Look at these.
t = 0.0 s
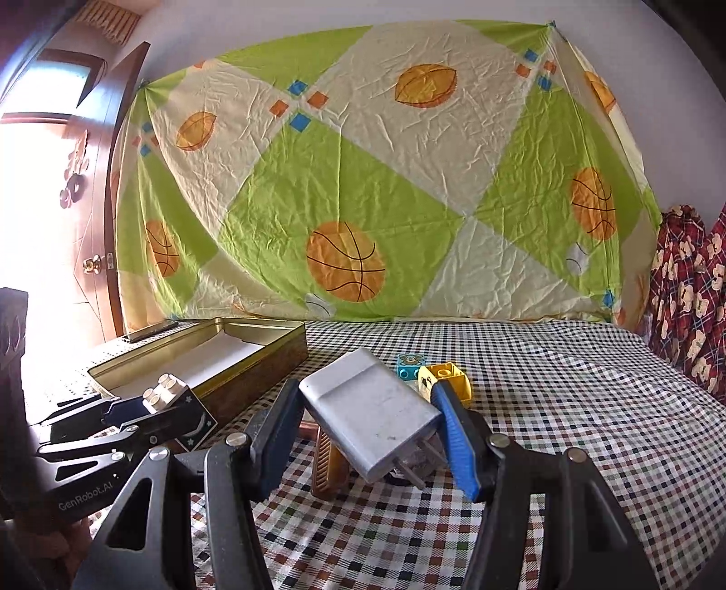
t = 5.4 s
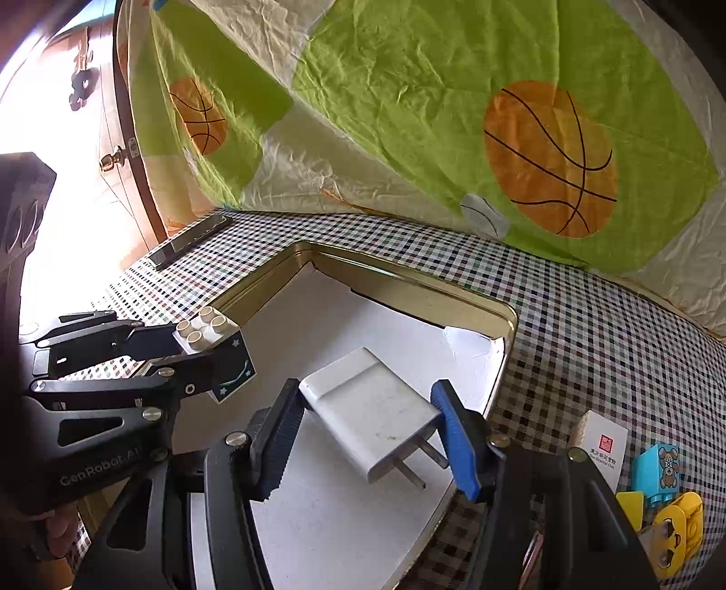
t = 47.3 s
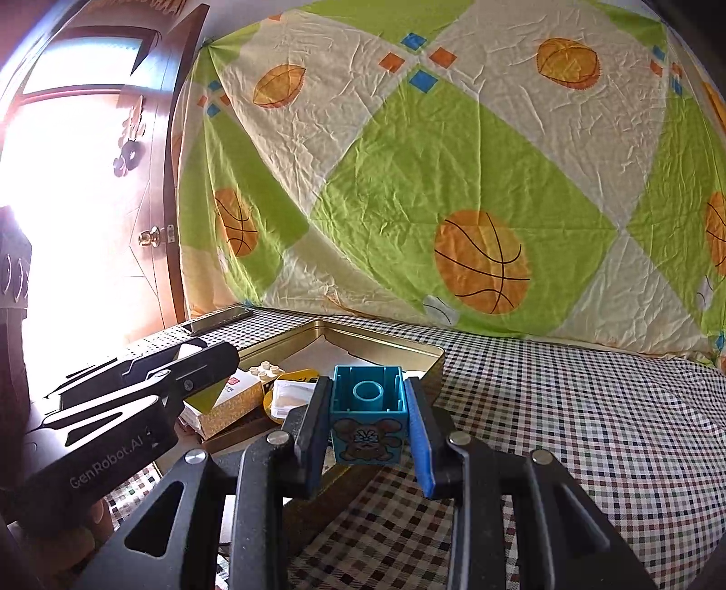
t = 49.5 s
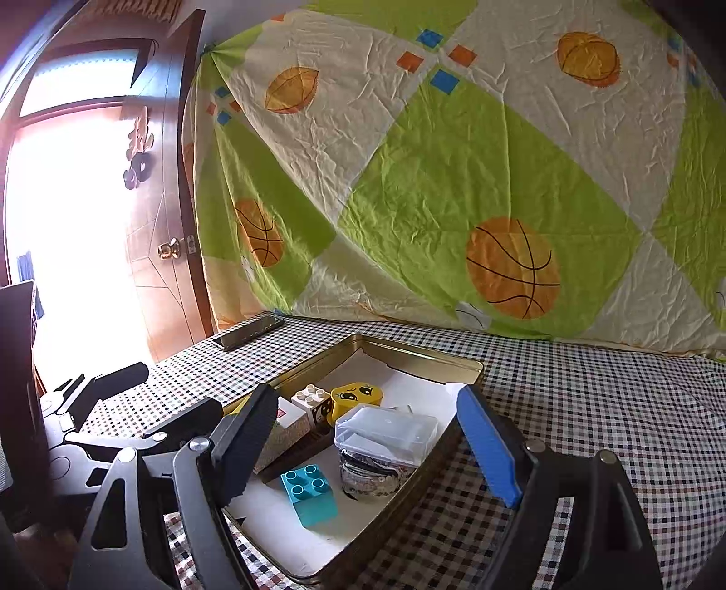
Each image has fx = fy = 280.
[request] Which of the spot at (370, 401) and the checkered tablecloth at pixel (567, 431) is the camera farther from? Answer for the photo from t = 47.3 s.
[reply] the checkered tablecloth at pixel (567, 431)
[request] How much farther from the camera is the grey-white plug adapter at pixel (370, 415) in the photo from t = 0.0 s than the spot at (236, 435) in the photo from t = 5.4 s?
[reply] 21mm
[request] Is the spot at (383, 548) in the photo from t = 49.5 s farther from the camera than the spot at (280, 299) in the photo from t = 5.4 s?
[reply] no
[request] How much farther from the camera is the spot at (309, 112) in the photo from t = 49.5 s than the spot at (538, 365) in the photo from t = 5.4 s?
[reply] 231mm
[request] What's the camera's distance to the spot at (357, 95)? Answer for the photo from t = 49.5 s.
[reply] 377mm
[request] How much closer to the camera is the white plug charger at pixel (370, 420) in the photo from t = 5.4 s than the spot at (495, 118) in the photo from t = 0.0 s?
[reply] 324mm
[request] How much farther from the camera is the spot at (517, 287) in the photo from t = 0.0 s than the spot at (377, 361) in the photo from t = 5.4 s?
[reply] 371mm
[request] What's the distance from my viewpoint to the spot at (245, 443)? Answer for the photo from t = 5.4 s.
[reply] 73mm
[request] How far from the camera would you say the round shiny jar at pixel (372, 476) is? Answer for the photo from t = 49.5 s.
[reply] 189mm
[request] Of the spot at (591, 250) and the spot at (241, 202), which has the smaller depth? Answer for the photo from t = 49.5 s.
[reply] the spot at (591, 250)
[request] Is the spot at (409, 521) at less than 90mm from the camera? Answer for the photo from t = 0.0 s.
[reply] no
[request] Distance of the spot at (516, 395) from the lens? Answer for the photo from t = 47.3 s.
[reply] 287mm
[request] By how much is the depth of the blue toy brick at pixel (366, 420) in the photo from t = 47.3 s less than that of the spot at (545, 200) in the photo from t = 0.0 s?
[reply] 336mm
